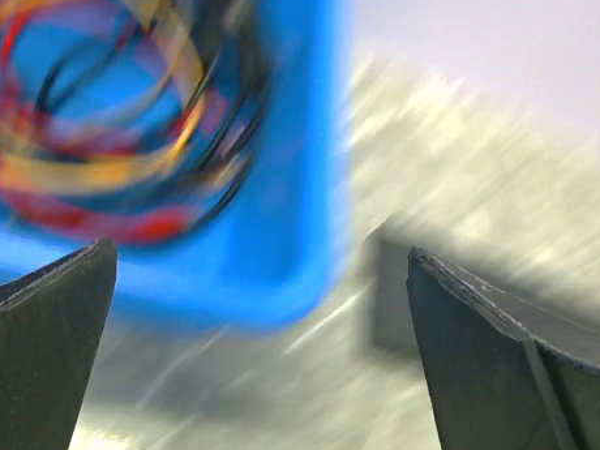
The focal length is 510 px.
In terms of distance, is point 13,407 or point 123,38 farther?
point 123,38

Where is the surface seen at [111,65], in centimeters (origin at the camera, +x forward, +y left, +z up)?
(39.3, 15.0, 12.7)

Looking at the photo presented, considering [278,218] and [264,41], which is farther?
[264,41]

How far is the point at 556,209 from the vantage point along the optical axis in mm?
507

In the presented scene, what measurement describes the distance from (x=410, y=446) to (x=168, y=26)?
14.21 inches

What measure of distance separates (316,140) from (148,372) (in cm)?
16.5

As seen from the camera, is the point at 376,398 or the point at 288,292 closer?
the point at 288,292

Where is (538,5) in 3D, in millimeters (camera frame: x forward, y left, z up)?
(486, -230, 212)

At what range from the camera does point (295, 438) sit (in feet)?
1.02

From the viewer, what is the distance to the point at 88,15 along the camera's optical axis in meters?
0.40

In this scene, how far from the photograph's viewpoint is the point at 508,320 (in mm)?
94

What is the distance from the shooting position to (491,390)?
0.10 metres

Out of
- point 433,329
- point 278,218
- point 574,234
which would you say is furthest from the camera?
point 574,234

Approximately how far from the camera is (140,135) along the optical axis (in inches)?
13.89

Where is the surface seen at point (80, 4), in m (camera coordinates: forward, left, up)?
(0.403, 0.182, 0.182)

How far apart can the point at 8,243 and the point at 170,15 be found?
0.925ft

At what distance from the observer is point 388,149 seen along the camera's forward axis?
46.5 cm

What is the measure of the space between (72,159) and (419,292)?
0.26 meters

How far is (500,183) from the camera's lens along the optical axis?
1.630 feet

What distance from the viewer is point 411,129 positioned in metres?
0.49

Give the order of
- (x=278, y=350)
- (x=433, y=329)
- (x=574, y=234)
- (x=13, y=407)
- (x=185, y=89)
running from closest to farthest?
1. (x=13, y=407)
2. (x=433, y=329)
3. (x=278, y=350)
4. (x=185, y=89)
5. (x=574, y=234)

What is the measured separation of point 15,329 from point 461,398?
0.294 ft
